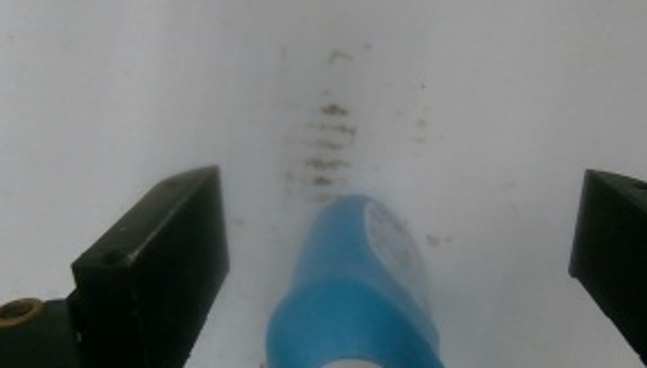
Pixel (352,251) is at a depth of 19.9 cm.
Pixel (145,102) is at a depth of 31.6 cm.
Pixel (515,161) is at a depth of 29.6 cm.
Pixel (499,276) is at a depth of 30.8 cm.
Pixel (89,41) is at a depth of 31.4 cm.
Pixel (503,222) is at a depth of 30.2 cm.
